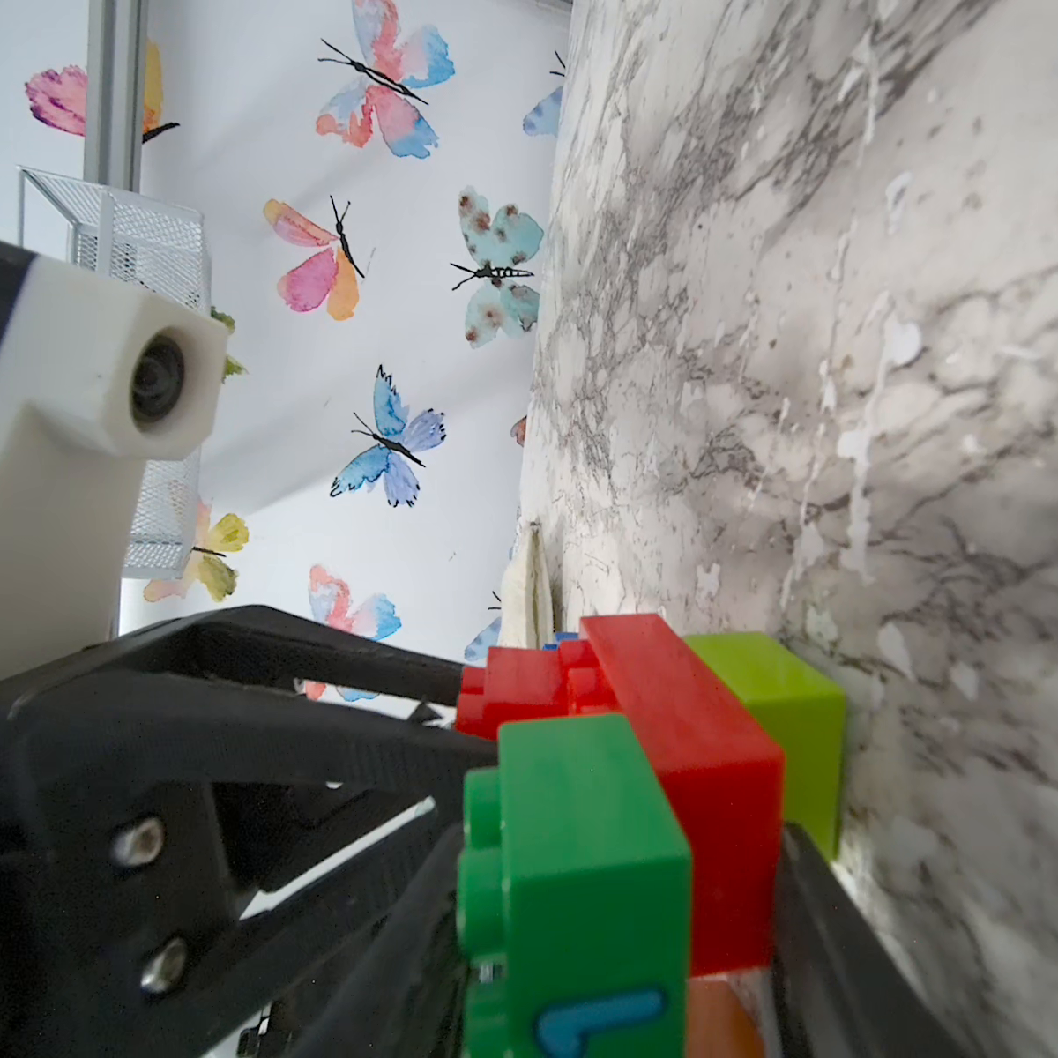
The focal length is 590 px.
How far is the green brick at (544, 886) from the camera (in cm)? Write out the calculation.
Actual span ≈ 2.4 cm
Edge pixels: (459, 886), (690, 886)
Span in pixels = 690 - 459 = 231 px
Distance = focal length * actual span / span in pixels = 590 * 2.4 / 231 = 6.1 cm
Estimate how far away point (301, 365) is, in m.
0.622
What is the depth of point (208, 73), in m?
0.558
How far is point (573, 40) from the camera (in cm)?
52.4
